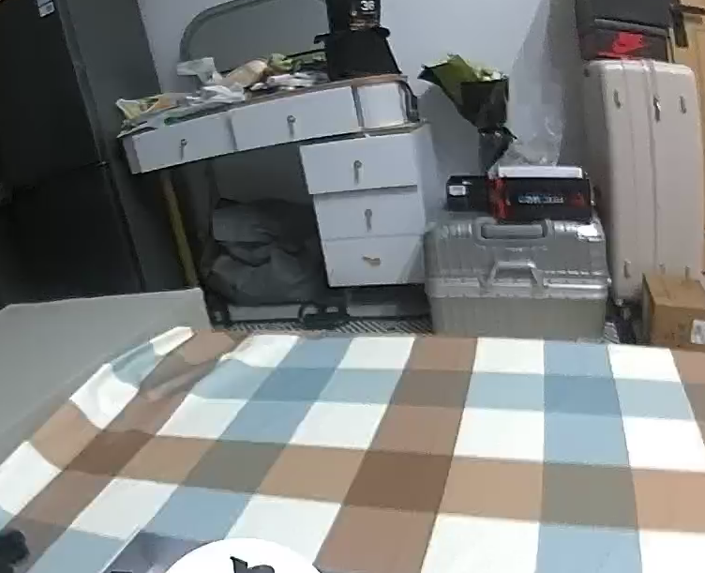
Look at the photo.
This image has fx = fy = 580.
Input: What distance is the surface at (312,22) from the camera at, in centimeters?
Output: About 194.1 centimeters.
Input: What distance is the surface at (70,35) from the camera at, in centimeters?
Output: About 174.0 centimeters.
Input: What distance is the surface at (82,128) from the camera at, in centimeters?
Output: About 184.9 centimeters.
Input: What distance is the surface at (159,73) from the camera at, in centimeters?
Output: About 222.6 centimeters.
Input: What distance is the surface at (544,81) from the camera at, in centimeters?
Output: About 189.0 centimeters.
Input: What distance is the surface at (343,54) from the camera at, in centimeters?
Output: About 166.1 centimeters.
